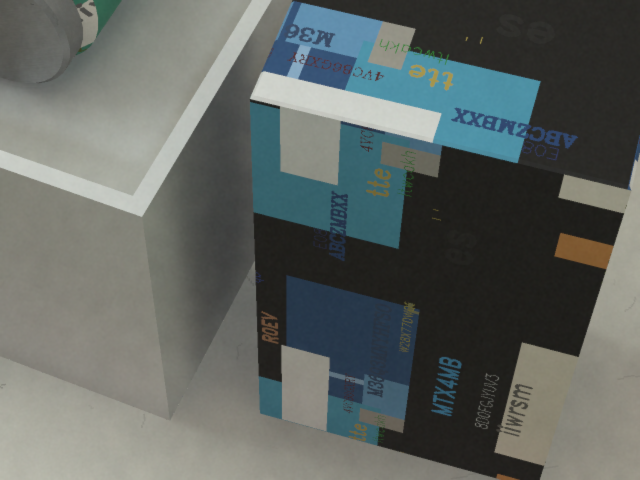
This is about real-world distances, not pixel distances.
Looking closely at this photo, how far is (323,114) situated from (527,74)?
0.055 metres

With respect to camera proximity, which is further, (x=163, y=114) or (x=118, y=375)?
(x=163, y=114)

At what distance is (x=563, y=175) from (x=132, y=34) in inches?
11.55

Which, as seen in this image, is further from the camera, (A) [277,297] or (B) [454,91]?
(A) [277,297]

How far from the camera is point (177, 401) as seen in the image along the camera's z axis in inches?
20.05

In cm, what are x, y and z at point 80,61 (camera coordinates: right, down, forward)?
(-9.9, -7.4, 60.1)

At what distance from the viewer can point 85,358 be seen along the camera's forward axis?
496 millimetres

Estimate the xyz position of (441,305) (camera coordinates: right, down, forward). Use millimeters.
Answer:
(35, 19, 423)

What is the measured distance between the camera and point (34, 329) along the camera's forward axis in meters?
0.494

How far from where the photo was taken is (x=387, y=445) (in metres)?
0.501

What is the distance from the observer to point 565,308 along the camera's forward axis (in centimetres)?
40.6

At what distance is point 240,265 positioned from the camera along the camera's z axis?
0.530 meters

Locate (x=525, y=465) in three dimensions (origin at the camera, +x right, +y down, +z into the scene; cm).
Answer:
(6.8, 7.5, 48.4)

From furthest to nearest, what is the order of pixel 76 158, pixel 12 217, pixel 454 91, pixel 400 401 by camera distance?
pixel 76 158, pixel 400 401, pixel 12 217, pixel 454 91

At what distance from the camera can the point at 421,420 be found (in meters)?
0.480

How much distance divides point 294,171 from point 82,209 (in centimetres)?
6.8

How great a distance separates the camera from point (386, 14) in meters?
0.390

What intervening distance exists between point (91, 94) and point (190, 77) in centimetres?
4.1

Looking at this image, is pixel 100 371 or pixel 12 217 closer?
pixel 12 217

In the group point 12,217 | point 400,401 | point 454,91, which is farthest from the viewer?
point 400,401

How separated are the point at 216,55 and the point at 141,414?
6.61 inches

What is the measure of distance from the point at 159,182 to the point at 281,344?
0.078 metres

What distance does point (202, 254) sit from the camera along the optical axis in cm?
48.0
